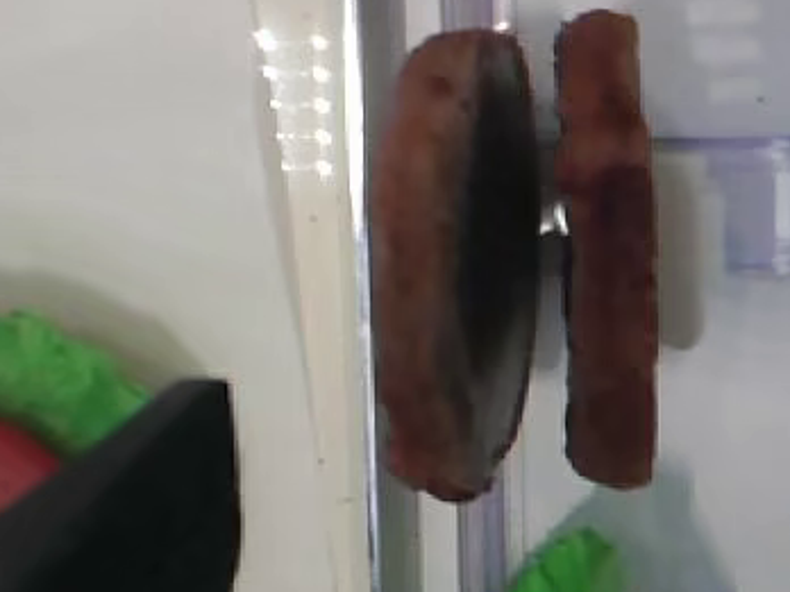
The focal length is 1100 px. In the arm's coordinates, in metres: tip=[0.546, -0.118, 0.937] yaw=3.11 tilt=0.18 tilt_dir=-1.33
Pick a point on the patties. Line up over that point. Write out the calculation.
Patties: pixel (471, 261)
Going straight down, the gripper lands at: (543, 226)
Error right in the image ≈ -0.011 m
Error up in the image ≈ 0.004 m
Image right, in the arm's axes = (cos(yaw), sin(yaw)) = (cos(3.11), sin(3.11)) = (-1.000, 0.032)
Image up, in the arm's axes = (-sin(yaw), cos(yaw)) = (-0.032, -1.000)
Move = error right · image right + error up · image up = -0.011 · (-1.000, 0.032) + 0.004 · (-0.032, -1.000) = (0.011, -0.004) m
Goal = tip + move = (0.546, -0.118) + (0.011, -0.004) = (0.557, -0.122) m
Distance to move = √(0.011² + (-0.004)²) = 0.012 m
Lined up before moving (within 0.02 m)? 0.012 < 0.02, so yes
